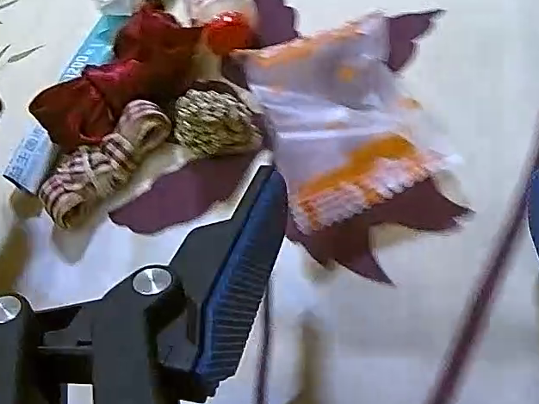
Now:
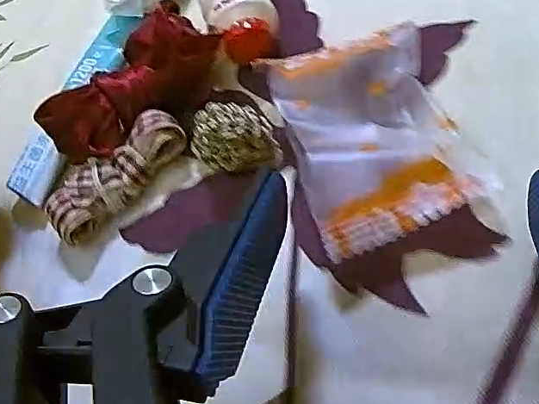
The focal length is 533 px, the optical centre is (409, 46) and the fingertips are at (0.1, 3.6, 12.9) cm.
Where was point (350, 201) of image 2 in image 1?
[318, 176]
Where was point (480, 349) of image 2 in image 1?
[443, 317]
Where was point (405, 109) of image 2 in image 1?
[373, 93]
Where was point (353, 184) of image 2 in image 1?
[322, 161]
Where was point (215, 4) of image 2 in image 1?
[197, 0]
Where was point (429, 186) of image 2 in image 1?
[392, 161]
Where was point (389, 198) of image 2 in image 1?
[355, 173]
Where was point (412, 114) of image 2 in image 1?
[380, 97]
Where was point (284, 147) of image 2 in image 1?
[262, 132]
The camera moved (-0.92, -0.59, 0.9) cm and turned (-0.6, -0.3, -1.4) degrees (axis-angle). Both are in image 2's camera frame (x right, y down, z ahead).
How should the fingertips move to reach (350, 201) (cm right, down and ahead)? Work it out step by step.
In image 1: (318, 176)
Lens distortion: small
Without the rotation = (318, 176) rotated by (0.6, 0.3, 1.4) degrees = (318, 168)
Shift in y = 168 - 201 = -33 px
Pixels from centre = 168 - 46 = 122 px
Depth = (focal length · move down - pixels from centre · move ahead) / shift = (533 · (-0.59) - 122 · 0.9) / (-33) = (-314.47 - 109.8) / (-33) = -424.27 / (-33) = 12.9 cm
Right of the camera = (x - centre x) · depth / focal length = (350 - 409) · 12.9 / 533 = -1.4 cm
Down from the camera = (y - centre y) · depth / focal length = (201 - 46) · 12.9 / 533 = 3.8 cm
Offset = (right, down, depth) - fingertips = (-1.4, 3.8, 12.9) - (0.1, 3.6, 12.9) = (-1.5, 0.2, 0.0) cm
Between the fingers? yes
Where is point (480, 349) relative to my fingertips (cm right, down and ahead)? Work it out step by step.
In image 1: (443, 317)
Lens distortion: too large to triangulate
Depth ≈ 11.2 cm
Right of the camera ≈ 1.7 cm
Down from the camera ≈ 7.3 cm
Offset = (right, down, depth) - fingertips = (1.7, 7.3, 11.2) - (0.1, 3.6, 12.9) = (1.6, 3.7, -1.7) cm
Between the fingers? no
